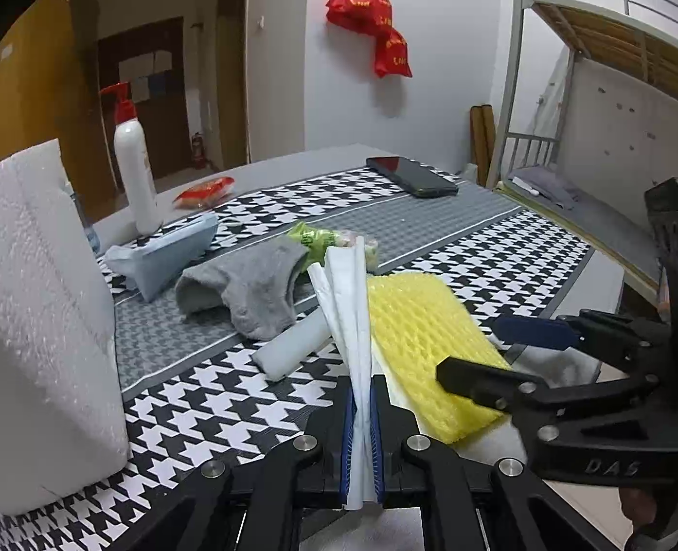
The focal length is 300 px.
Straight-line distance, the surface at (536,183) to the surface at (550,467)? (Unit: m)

~1.611 metres

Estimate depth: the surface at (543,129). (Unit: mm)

Around 1635 millimetres.

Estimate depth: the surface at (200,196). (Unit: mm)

I'd estimate 360 millimetres.

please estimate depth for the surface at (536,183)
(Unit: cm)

About 125.0 centimetres.

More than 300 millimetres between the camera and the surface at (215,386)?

No.

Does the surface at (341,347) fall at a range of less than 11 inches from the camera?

Yes.

